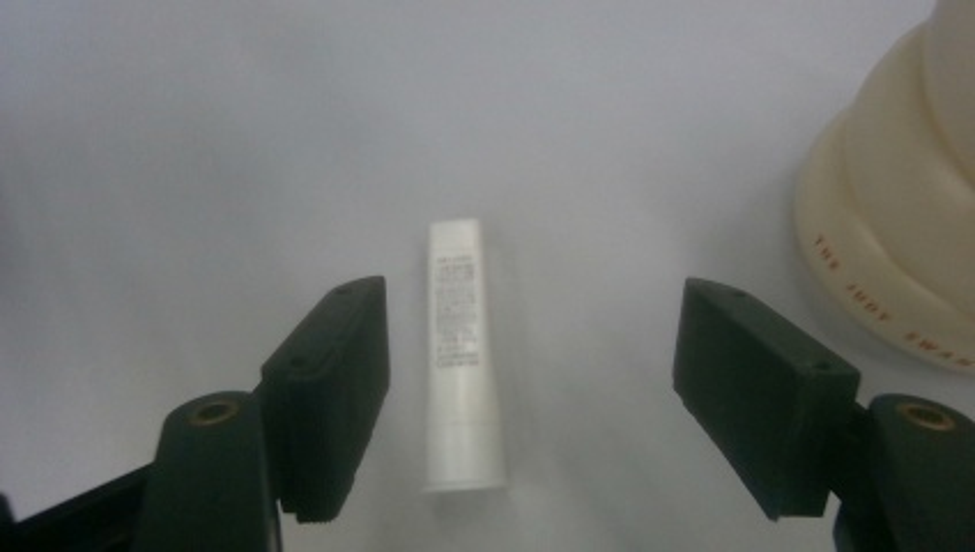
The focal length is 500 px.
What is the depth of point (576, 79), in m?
0.216
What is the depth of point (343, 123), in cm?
22.0
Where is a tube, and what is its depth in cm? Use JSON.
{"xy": [463, 350], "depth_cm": 15.4}
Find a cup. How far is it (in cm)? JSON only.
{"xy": [897, 217], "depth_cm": 12.8}
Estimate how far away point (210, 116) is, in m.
0.229
